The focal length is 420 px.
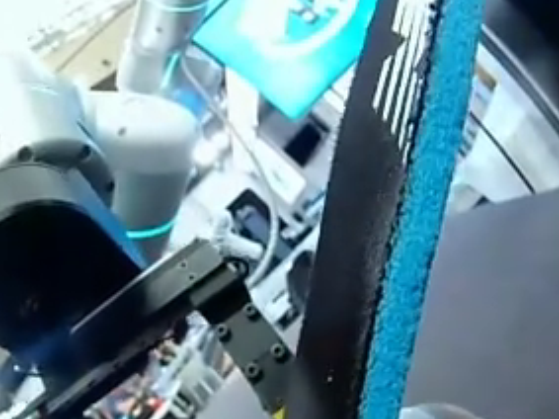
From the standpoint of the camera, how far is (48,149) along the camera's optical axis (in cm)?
19.8

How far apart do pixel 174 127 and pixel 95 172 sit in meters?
0.115

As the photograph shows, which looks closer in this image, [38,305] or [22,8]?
[38,305]

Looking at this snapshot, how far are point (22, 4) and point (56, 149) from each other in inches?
223.93

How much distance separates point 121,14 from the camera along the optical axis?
16.587ft

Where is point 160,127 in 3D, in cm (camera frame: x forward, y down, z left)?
(31.8, -6.8, 9.1)

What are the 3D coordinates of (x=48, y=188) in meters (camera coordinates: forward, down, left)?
(0.123, -0.010, 0.075)

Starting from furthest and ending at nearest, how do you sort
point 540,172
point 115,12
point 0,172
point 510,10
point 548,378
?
point 115,12
point 540,172
point 510,10
point 548,378
point 0,172

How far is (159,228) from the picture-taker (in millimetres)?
353

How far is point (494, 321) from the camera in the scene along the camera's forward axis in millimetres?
313

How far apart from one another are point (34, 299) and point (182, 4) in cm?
48.9

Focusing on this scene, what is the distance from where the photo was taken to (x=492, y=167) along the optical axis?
1.882 meters

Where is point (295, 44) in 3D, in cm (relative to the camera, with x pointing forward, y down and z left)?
(152.6, -64.2, -6.8)

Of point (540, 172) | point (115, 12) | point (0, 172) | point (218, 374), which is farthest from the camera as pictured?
point (115, 12)

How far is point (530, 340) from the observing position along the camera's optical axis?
25.2 centimetres

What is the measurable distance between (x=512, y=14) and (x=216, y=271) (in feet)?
6.136

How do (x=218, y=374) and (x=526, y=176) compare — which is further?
(x=218, y=374)

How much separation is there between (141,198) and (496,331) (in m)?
0.306

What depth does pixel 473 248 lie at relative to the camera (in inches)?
18.89

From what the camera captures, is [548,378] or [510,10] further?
[510,10]

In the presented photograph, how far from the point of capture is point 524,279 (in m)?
0.325

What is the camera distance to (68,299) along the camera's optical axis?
5.74 inches
